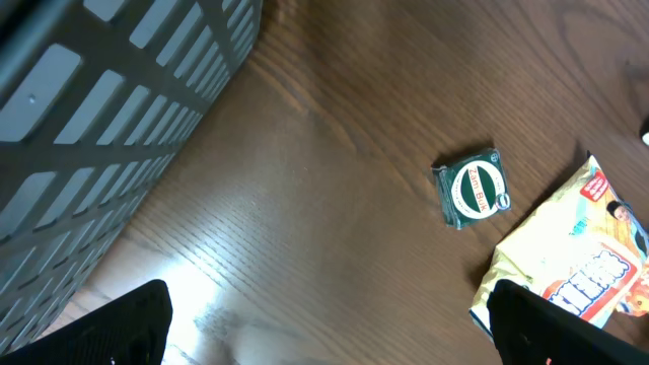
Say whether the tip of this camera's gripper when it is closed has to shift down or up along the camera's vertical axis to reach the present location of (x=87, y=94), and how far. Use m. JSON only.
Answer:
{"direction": "up", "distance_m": 0.061}

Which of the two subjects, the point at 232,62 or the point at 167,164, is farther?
the point at 167,164

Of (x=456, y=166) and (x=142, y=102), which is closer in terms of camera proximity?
(x=142, y=102)

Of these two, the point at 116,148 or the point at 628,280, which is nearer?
the point at 116,148

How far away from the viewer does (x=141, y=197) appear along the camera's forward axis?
27.4cm

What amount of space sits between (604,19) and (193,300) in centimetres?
51.6

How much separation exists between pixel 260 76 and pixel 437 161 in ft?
0.64

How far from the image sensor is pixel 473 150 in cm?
34.0

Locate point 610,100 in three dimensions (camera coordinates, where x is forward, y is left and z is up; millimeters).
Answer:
(359, -313, 91)

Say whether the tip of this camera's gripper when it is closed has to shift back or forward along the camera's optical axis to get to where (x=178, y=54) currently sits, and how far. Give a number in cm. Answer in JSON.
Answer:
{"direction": "forward", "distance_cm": 5.2}

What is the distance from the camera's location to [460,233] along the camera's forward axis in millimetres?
344

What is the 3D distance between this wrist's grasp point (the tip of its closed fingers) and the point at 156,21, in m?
0.11

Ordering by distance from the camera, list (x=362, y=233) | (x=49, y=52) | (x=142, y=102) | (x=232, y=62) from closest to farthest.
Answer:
1. (x=49, y=52)
2. (x=142, y=102)
3. (x=232, y=62)
4. (x=362, y=233)

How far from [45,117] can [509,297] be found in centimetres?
13.4

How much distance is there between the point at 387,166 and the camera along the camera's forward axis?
1.077ft

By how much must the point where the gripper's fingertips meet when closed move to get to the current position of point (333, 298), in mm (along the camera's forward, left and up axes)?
(234, -7, -82)

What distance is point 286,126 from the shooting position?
312 millimetres

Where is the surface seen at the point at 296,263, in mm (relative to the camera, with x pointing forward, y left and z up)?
(322, 30, -78)

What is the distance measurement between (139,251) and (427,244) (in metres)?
0.28

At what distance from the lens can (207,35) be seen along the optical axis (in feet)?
0.54

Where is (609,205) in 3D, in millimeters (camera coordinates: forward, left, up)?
(306, -266, -21)

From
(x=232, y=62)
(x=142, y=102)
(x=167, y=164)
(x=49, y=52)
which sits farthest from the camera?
(x=167, y=164)

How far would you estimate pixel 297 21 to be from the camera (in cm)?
30.7

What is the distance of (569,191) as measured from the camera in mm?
317

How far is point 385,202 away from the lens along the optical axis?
33.0 cm

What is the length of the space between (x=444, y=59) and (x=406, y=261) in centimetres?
20.8

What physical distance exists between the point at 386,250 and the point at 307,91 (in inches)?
6.91
